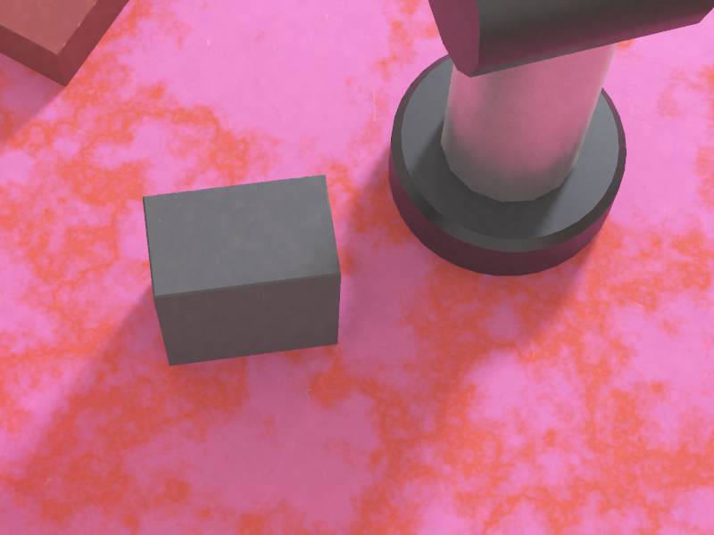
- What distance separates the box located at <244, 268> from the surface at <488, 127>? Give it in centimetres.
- 11.0 centimeters.
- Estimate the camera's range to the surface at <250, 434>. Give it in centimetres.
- 68.3 centimeters.
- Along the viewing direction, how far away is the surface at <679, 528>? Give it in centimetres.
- 67.3 centimeters.
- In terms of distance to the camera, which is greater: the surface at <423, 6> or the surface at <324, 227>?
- The surface at <423, 6>.
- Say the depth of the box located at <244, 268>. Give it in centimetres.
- 62.5 centimeters.
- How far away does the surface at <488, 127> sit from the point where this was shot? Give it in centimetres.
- 63.6 centimeters.
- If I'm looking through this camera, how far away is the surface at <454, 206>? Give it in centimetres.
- 68.8 centimeters.
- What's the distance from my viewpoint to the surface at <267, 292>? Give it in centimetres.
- 63.2 centimeters.
